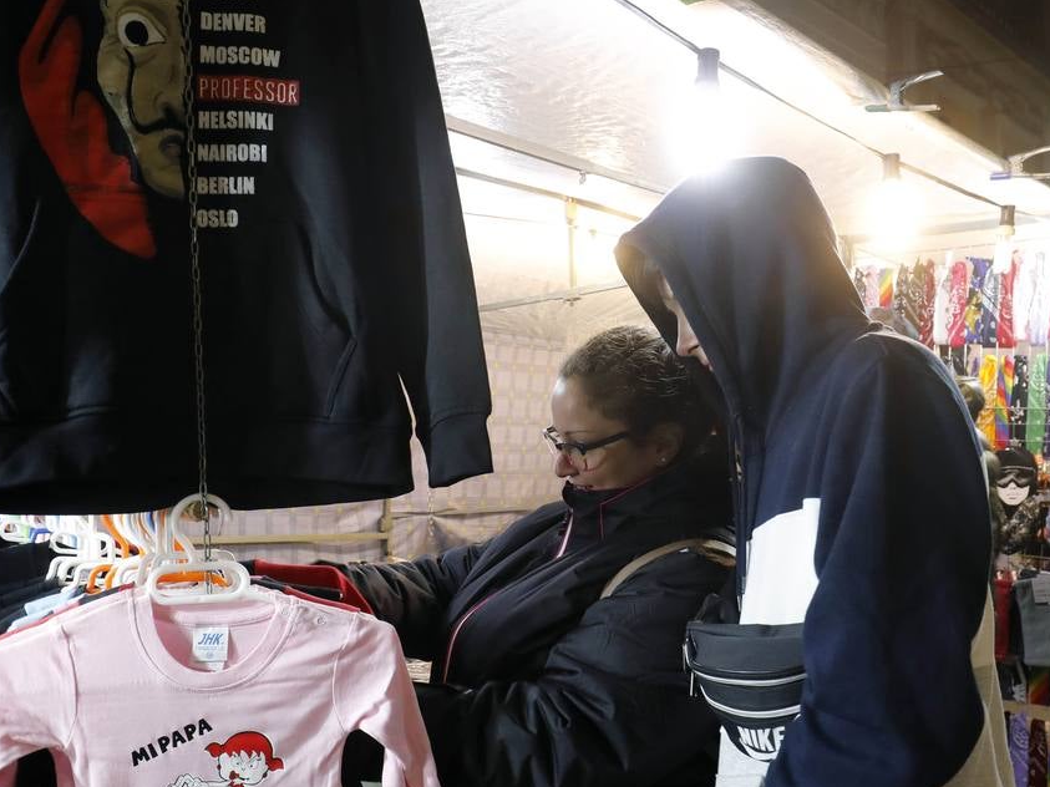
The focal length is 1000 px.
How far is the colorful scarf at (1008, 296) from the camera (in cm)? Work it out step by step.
Endpoints: (1012, 256), (1011, 347)
Physical size ≈ 34.1 cm
Size in the image = √((1012 − 1011)² + (347 − 256)²) = 91 px
Depth = focal length × physical size ÷ size in the image = 1000 × 34.1 ÷ 91 = 374.7 cm
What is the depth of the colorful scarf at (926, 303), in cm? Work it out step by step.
Endpoints: (924, 260), (927, 345)
Physical size ≈ 32.3 cm
Size in the image = √((927 − 924)² + (345 − 260)²) = 85 px
Depth = focal length × physical size ÷ size in the image = 1000 × 32.3 ÷ 85 = 380.0 cm
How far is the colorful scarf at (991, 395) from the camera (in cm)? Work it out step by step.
Endpoints: (989, 354), (993, 448)
Physical size ≈ 38.1 cm
Size in the image = √((993 − 989)² + (448 − 354)²) = 94 px
Depth = focal length × physical size ÷ size in the image = 1000 × 38.1 ÷ 94 = 405.3 cm
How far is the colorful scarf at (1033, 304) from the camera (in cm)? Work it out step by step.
Endpoints: (1033, 252), (1028, 344)
Physical size ≈ 34.2 cm
Size in the image = √((1033 − 1028)² + (344 − 252)²) = 92 px
Depth = focal length × physical size ÷ size in the image = 1000 × 34.2 ÷ 92 = 371.7 cm
